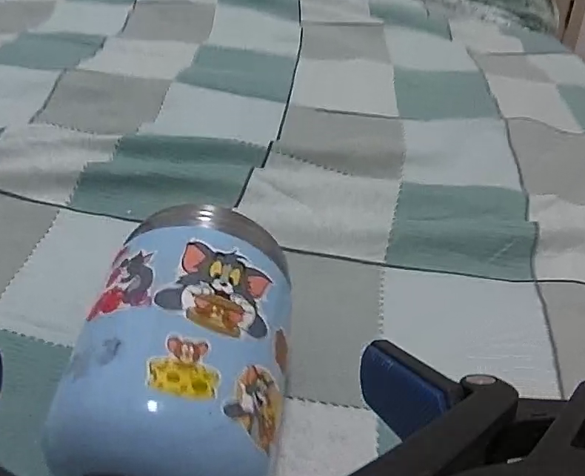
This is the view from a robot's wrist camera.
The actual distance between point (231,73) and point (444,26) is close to 31.8 centimeters.
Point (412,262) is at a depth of 32.1 centimeters.
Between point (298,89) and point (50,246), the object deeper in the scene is point (298,89).
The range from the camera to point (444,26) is 65.0 centimeters.
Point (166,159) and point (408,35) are 37.7 centimeters apart.
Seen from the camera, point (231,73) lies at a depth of 49.5 centimeters.
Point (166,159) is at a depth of 36.4 centimeters.
